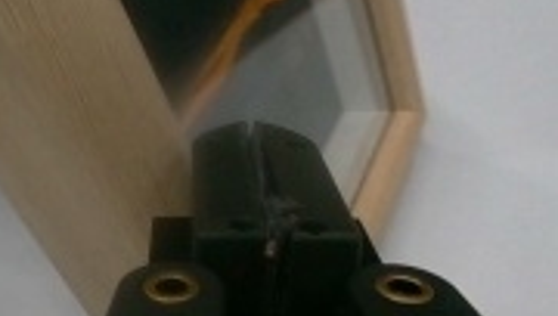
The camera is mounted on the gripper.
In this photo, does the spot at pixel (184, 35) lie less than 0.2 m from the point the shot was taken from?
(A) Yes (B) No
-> A
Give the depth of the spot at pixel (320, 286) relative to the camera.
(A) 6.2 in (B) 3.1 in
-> B
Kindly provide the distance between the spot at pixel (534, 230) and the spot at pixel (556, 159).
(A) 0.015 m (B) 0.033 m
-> B
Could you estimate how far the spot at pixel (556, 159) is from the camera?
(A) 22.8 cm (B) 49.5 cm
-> A
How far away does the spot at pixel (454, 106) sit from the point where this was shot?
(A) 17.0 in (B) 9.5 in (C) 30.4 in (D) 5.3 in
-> B
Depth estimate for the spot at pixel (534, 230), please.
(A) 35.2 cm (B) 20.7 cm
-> B
